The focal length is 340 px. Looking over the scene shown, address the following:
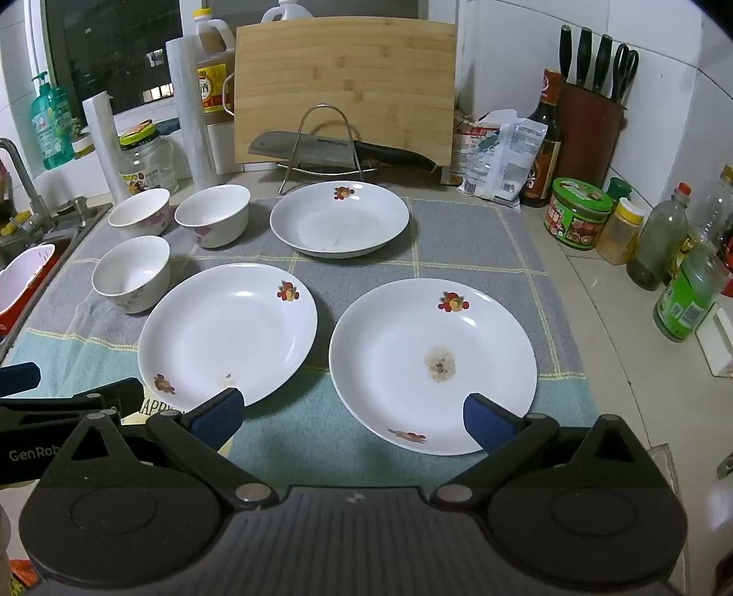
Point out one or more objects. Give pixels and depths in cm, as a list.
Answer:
- towel (458, 239): 43.5 cm

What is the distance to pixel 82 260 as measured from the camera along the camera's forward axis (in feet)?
1.413

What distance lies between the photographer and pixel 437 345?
311 millimetres

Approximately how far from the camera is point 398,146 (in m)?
0.481

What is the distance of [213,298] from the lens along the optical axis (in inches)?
13.62

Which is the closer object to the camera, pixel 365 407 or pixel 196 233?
pixel 365 407

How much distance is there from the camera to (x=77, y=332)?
326 mm

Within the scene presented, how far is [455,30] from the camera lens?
375mm

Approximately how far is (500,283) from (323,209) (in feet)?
0.875

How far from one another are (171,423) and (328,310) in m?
0.273

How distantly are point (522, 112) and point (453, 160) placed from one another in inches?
6.90

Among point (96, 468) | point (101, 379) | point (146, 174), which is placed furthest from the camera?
point (146, 174)

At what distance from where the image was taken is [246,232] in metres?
0.453

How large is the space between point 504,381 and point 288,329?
20.5 cm

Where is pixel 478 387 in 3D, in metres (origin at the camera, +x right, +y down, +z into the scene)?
(0.107, 0.064, 0.278)

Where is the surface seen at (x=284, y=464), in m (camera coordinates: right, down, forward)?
(-0.055, 0.117, 0.242)

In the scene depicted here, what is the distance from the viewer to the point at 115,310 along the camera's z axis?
1.142 ft

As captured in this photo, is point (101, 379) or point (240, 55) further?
point (240, 55)
